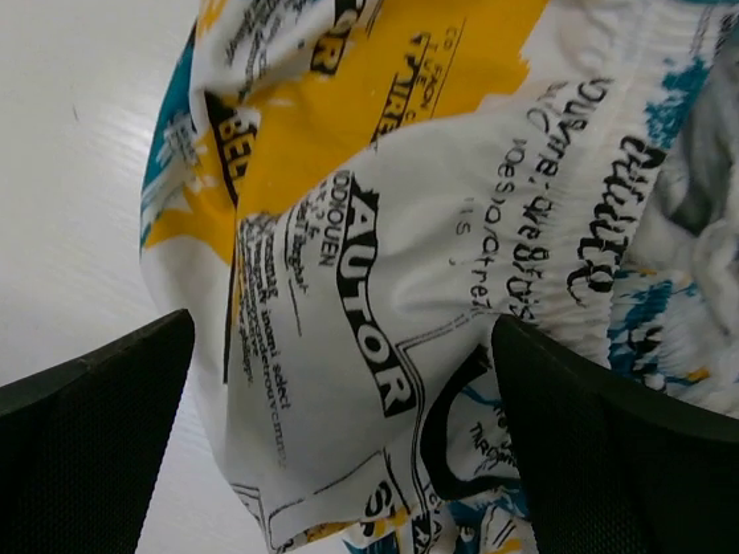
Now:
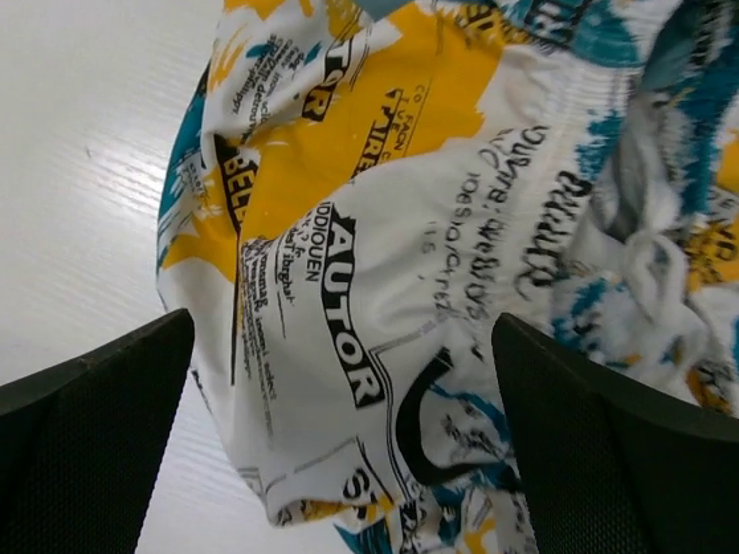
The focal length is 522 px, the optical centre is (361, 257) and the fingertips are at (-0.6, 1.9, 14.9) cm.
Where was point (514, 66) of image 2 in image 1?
[571, 5]
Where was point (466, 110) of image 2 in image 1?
[508, 59]
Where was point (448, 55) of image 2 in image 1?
out of view
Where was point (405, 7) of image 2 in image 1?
out of view
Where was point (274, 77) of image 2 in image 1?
[275, 21]
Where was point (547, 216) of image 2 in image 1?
[608, 195]
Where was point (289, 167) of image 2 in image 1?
[294, 130]
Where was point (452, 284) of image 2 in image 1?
[491, 276]
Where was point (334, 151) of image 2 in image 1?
[348, 111]
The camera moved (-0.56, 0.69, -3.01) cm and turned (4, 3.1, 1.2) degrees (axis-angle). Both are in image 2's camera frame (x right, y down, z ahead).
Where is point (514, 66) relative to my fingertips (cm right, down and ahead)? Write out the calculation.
Match in image 1: (571, 5)
Lens distortion: small, but there's too little parallax to triangulate reliably
Estimated depth ≈ 19.1 cm
Right of the camera = (x - centre x) × depth / focal length = (514 - 361) × 19.1 / 522 = 5.6 cm
Down from the camera = (y - centre y) × depth / focal length = (66 - 257) × 19.1 / 522 = -7.0 cm
Offset = (right, down, depth) - fingertips = (5.6, -7.0, 19.1) - (-0.6, 1.9, 14.9) = (6.2, -8.9, 4.2) cm
Would the fingertips close on that exact spot? no
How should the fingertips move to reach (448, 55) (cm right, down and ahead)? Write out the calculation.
Match in image 1: out of view, so can't triangulate
Estimated depth ≈ 20.2 cm
Right of the camera = (x - centre x) × depth / focal length = (448 - 361) × 20.2 / 522 = 3.4 cm
Down from the camera = (y - centre y) × depth / focal length = (55 - 257) × 20.2 / 522 = -7.8 cm
Offset = (right, down, depth) - fingertips = (3.4, -7.8, 20.2) - (-0.6, 1.9, 14.9) = (4.0, -9.7, 5.3) cm
Would the fingertips close on that exact spot? no
